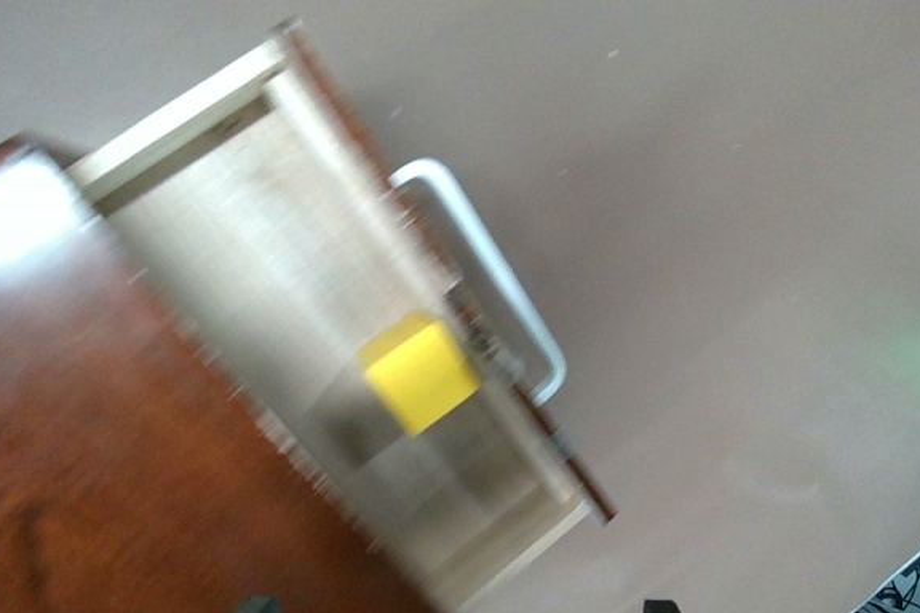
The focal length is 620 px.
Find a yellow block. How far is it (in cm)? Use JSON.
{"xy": [417, 372], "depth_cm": 35.7}
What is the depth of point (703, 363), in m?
0.62
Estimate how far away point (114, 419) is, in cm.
26.8
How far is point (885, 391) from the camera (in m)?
0.72
